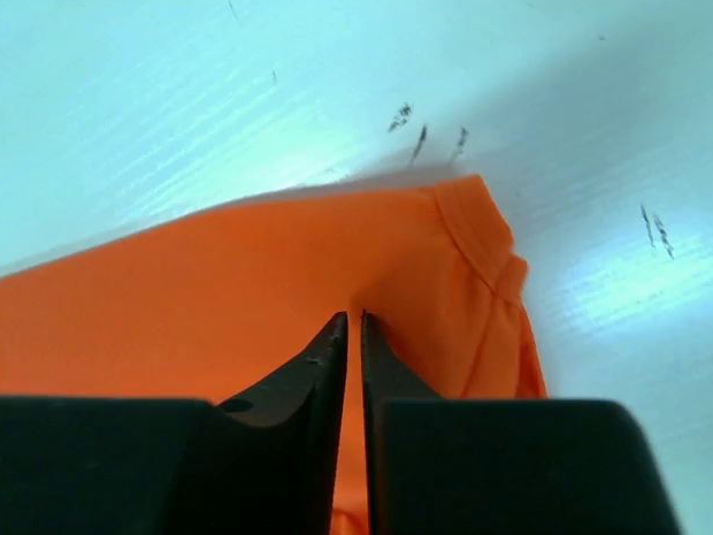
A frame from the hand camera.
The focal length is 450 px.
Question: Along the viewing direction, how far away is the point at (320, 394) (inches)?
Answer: 3.4 in.

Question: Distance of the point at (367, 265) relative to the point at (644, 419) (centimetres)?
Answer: 12.8 cm.

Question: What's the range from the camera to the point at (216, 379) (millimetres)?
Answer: 189 mm.

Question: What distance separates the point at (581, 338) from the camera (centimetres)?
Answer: 17.0 cm.

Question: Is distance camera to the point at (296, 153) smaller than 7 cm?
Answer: No.

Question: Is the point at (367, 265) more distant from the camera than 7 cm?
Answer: Yes.

